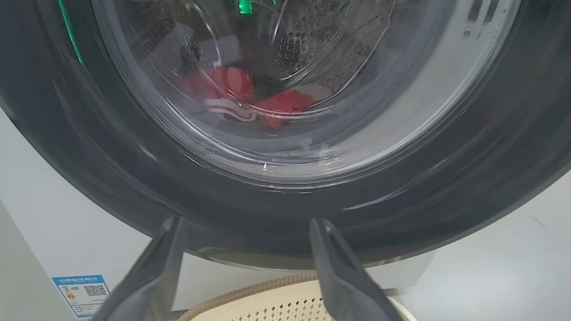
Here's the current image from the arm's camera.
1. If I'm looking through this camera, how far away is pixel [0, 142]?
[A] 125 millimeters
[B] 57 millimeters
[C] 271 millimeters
C
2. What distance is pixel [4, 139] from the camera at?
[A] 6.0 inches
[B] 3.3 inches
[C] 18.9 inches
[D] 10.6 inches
D
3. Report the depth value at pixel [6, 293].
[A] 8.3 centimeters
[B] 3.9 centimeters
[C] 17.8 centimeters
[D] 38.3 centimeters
D
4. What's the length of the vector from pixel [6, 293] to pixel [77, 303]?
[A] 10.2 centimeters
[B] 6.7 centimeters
A
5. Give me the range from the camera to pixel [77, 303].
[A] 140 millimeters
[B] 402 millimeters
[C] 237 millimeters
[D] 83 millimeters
B
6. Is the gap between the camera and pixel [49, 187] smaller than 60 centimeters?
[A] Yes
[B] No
A
